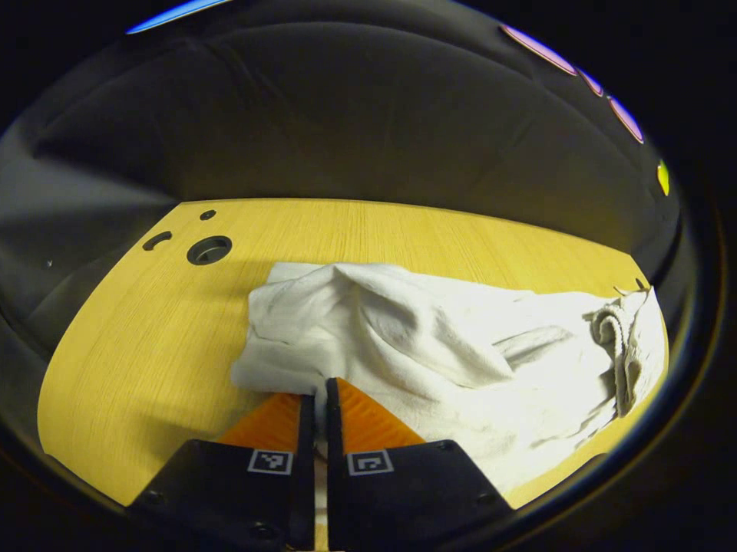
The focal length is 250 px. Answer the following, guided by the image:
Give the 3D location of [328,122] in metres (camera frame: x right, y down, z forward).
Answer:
(-0.029, -0.162, 0.184)

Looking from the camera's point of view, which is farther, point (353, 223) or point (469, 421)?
point (353, 223)

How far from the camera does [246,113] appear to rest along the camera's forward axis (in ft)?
0.529

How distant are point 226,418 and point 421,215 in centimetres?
30.0

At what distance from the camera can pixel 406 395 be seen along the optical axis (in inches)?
5.06

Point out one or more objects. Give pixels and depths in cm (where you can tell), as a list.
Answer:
- wooden table (139,368): 11.2 cm
- white trousers (446,345)

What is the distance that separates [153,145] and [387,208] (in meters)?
0.299

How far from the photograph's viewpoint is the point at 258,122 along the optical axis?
0.568 ft

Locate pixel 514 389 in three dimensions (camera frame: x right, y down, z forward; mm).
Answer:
(108, 87, 134)

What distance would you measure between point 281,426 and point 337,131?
254mm

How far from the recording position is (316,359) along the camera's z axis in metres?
0.135

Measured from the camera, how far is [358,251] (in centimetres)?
23.0

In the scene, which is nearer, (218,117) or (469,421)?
(469,421)

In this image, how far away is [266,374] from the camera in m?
0.121

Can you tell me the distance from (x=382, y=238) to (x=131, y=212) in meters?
0.354

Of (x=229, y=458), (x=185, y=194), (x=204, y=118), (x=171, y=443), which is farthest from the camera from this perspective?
(x=185, y=194)

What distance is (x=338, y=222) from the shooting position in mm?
258

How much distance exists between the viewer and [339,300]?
16.0 cm
